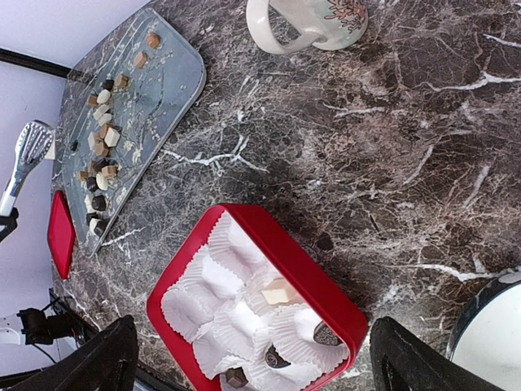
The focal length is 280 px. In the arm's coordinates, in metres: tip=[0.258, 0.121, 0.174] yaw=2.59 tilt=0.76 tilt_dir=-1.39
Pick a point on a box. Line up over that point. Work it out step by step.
Box: pixel (326, 285)
Where the gripper would land: (353, 267)
Offset right in the picture ≈ -0.020 m
Offset up in the picture ≈ -0.013 m
Picture right, in the arm's axes = (cos(yaw), sin(yaw)) = (cos(2.59), sin(2.59)) = (-0.852, 0.524)
Picture up, in the arm's axes = (-sin(yaw), cos(yaw)) = (-0.524, -0.852)
Move = offset right · picture right + offset up · picture up = -0.020 · (-0.852, 0.524) + (-0.013) · (-0.524, -0.852) = (0.024, 0.001) m
New position = tip + move = (0.258, 0.121) + (0.024, 0.001) = (0.282, 0.122) m
Length of the move = √(0.024² + 0.001²) = 0.024 m
Lined up to begin with (within 0.02 m)? 0.024 ≥ 0.02, so no
